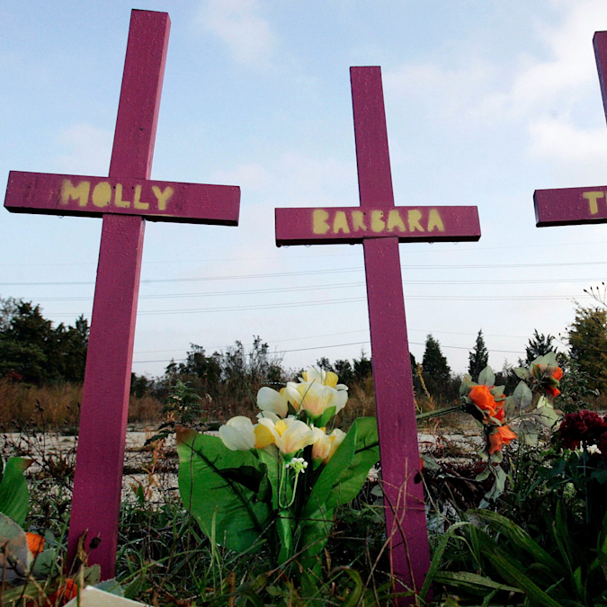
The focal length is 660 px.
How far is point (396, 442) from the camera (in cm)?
105.9
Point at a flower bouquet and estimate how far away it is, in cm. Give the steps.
Pixel: (278, 470)
Edges: (199, 522), (373, 418)
Span in pixels = √((373 − 199)² + (522 − 418)²) = 203 px
Actual span ≈ 29.9 cm
Depth = focal length × actual span / span in pixels = 660 × 29.9 / 203 = 97.2 cm
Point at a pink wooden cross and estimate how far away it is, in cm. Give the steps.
Pixel: (120, 270)
Edges: (102, 576), (146, 11)
Span in pixels = √((146 − 102)² + (576 − 11)²) = 567 px
Actual span ≈ 93.3 cm
Depth = focal length × actual span / span in pixels = 660 × 93.3 / 567 = 108.6 cm
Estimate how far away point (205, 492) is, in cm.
97.8
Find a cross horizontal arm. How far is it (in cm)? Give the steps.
Pixel: (121, 199)
Edges: (7, 190), (238, 205)
Span in pixels = √((238 − 7)² + (205 − 190)²) = 231 px
Actual span ≈ 38.6 cm
Depth = focal length × actual span / span in pixels = 660 × 38.6 / 231 = 110.3 cm
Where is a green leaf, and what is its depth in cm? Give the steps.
Pixel: (339, 483)
Edges: (302, 548), (374, 419)
Span in pixels = √((374 − 302)² + (548 − 419)²) = 148 px
Actual span ≈ 21.7 cm
Depth = focal length × actual span / span in pixels = 660 × 21.7 / 148 = 96.8 cm
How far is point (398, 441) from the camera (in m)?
1.060
